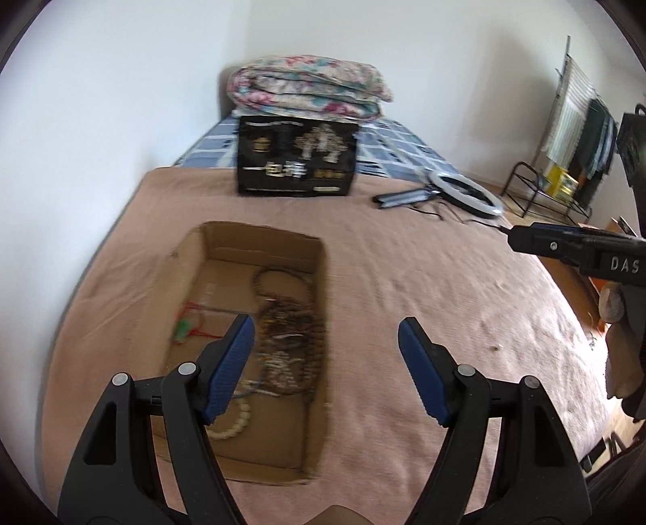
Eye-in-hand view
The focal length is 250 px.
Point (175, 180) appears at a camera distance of 449 mm.
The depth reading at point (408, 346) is 97 mm.
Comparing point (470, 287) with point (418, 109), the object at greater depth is point (418, 109).
